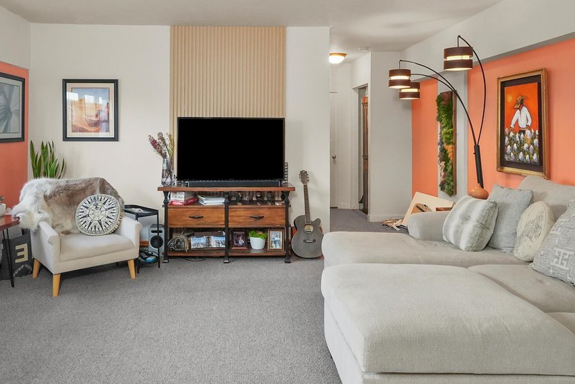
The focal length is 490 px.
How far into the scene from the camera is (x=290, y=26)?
520 centimetres

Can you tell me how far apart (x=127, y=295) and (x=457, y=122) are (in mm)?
3945

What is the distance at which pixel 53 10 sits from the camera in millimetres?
4384

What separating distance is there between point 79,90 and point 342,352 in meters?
4.03

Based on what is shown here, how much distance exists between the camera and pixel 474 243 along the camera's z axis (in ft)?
11.7

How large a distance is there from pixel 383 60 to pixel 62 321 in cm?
526

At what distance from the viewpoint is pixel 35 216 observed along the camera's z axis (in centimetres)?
390

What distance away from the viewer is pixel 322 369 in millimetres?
2825

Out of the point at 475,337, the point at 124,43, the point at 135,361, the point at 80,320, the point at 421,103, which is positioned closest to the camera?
the point at 475,337

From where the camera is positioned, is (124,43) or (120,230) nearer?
(120,230)

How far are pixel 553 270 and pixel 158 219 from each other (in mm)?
3637

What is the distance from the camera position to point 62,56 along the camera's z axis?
501 cm

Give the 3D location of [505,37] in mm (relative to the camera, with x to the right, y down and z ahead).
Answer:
(1861, -1357, 4308)

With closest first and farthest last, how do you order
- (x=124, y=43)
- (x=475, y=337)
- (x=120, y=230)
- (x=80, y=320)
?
(x=475, y=337) → (x=80, y=320) → (x=120, y=230) → (x=124, y=43)

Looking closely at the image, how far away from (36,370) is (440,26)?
4.83 m

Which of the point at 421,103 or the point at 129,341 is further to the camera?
the point at 421,103

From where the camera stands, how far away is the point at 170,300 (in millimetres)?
3815

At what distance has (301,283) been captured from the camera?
14.3 ft

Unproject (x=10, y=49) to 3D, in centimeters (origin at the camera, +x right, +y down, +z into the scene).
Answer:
(-275, -141, 451)

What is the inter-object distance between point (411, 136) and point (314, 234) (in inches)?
101

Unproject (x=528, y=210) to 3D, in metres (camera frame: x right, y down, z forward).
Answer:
(1.56, 0.09, 3.45)

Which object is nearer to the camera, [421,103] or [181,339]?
[181,339]

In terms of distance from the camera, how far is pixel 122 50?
200 inches
